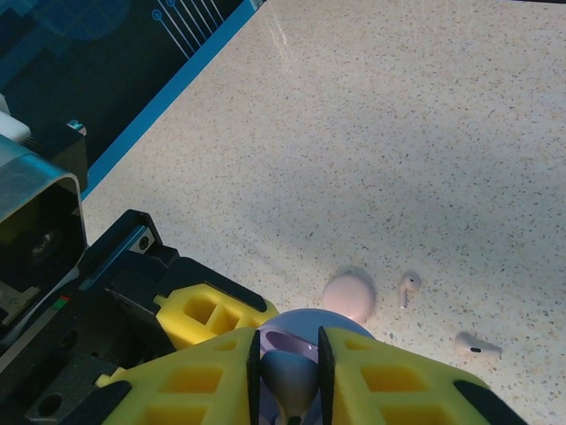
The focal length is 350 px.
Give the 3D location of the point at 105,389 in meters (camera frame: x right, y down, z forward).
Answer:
(-0.031, 0.030, 0.060)

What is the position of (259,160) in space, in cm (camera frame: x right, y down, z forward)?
(-3.4, -7.6, 47.7)

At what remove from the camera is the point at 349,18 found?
55.3 centimetres

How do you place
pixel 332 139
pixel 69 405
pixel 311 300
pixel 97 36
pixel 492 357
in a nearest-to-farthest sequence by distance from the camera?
pixel 69 405, pixel 492 357, pixel 311 300, pixel 332 139, pixel 97 36

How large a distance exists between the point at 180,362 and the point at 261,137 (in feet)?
1.48

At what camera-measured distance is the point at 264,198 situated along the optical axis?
44.2 centimetres

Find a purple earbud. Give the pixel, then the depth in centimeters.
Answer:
(290, 372), 8.7 centimeters

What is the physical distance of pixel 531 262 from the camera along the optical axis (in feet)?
0.98

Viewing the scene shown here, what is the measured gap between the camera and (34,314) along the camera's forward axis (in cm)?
11.4

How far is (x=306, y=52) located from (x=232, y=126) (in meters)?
0.17

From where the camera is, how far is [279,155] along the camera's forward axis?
0.47 m

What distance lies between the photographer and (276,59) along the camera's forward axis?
571mm

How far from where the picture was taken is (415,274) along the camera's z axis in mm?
329

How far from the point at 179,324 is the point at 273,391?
44mm

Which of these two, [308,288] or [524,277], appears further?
[308,288]

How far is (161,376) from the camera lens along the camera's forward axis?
6.4 centimetres

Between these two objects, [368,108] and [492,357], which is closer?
[492,357]

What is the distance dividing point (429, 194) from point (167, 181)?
37.1 centimetres
